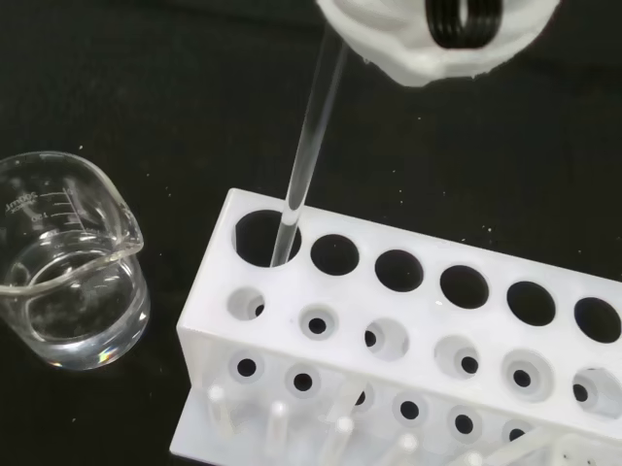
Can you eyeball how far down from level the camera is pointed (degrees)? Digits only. 59
